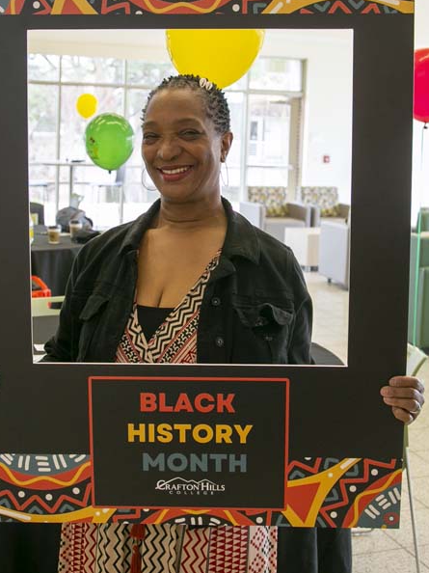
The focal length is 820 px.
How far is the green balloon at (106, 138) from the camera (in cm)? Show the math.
Endpoints: (108, 112), (108, 171)
Actual size ≈ 31.7 cm
Size in the image = 171 - 112 = 59 px
Distance = focal length · actual size / size in the image = 820 · 31.7 / 59 = 440.6 cm
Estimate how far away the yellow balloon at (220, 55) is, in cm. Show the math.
Endpoints: (166, 45), (262, 45)
Actual size ≈ 17.2 cm
Size in the image = 262 - 166 = 96 px
Distance = focal length · actual size / size in the image = 820 · 17.2 / 96 = 146.9 cm
